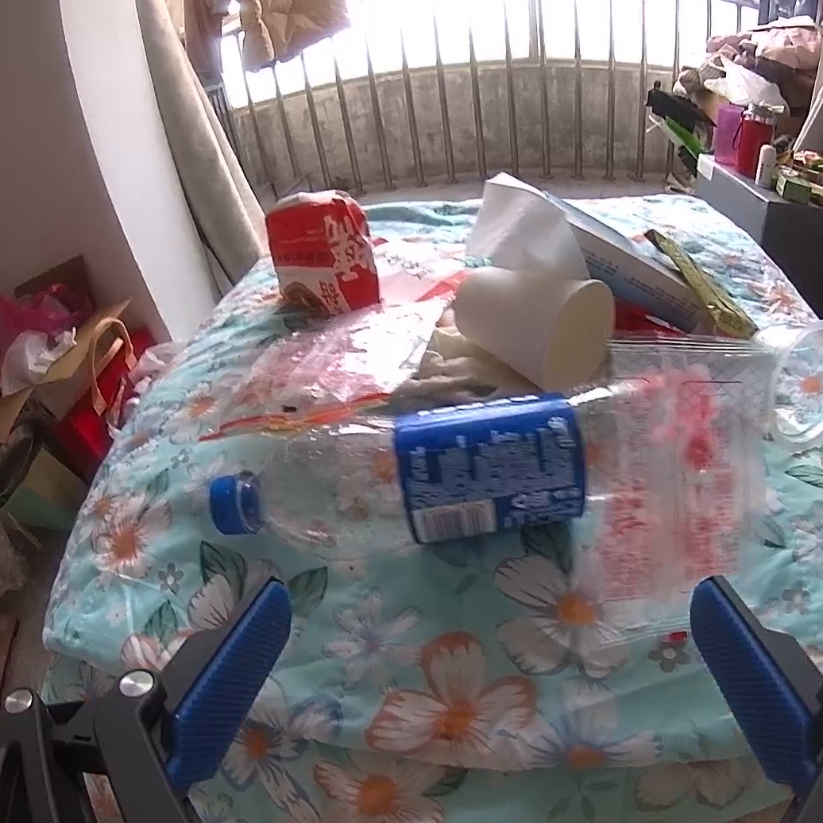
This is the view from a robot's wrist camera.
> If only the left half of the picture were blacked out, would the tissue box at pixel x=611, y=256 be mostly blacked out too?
no
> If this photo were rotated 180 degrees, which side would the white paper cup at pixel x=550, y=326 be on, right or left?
left
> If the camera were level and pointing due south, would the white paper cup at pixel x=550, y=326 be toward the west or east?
west
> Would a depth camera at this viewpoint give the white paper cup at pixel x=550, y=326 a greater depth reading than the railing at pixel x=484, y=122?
no
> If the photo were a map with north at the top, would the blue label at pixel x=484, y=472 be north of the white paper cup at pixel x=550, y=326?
no
